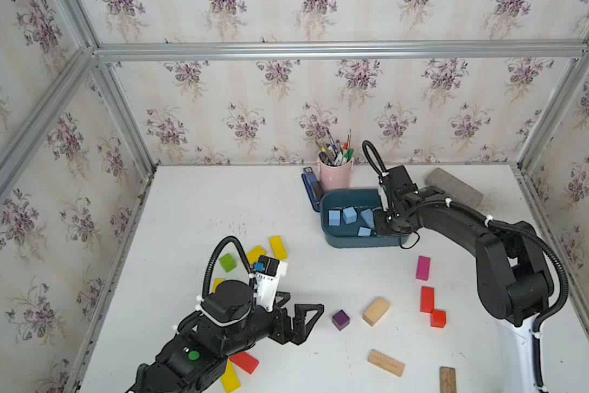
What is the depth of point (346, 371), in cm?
84.3
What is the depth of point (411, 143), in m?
1.221
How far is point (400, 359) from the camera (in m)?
0.859
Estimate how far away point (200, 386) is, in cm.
55.9
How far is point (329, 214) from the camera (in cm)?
106.7
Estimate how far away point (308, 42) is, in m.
0.978
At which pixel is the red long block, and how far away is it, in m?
(427, 292), 0.954 m
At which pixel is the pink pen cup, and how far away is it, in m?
(331, 178), 1.132 m
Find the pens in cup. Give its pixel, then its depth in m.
(334, 154), 1.125 m
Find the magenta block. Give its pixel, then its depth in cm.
(423, 264), 99.9 cm
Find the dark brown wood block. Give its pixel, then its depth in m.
(447, 375), 0.826 m
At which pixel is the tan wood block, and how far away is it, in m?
(381, 305), 0.919 m
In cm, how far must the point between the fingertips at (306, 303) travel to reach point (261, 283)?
12.3
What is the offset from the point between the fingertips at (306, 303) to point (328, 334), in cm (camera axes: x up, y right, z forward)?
-10.4, 4.5, 13.3
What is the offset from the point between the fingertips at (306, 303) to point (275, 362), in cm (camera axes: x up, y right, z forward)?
-14.9, -7.0, 8.3
